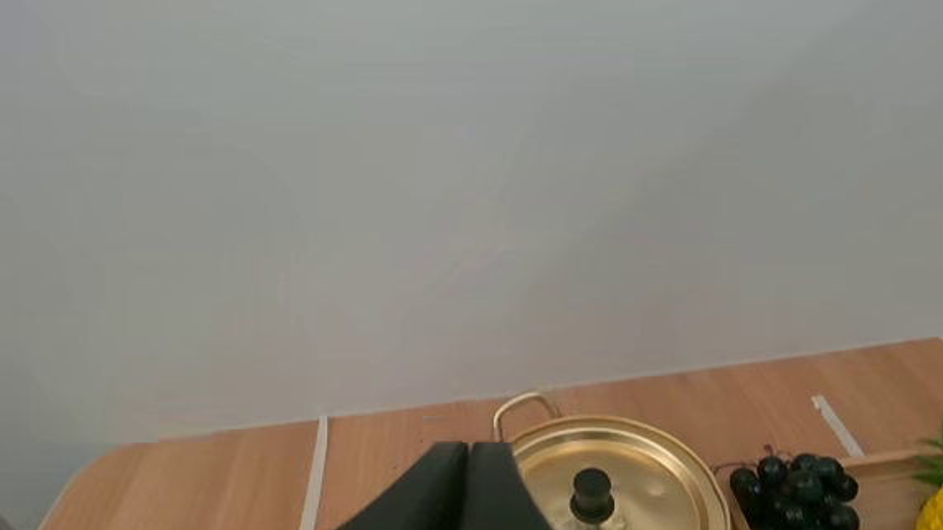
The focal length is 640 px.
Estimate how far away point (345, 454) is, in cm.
56.3
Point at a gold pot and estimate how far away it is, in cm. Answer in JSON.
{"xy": [644, 515], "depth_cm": 40.5}
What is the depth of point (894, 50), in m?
0.464
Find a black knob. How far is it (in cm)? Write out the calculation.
Pixel: (592, 504)
Opposite edges: (592, 468), (592, 522)
Size in pixels = 522 - 468 = 54 px
Physical size ≈ 3.4 cm
Depth = focal length * physical size / size in pixels = 640 * 3.4 / 54 = 40.3 cm
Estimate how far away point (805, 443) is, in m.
0.538
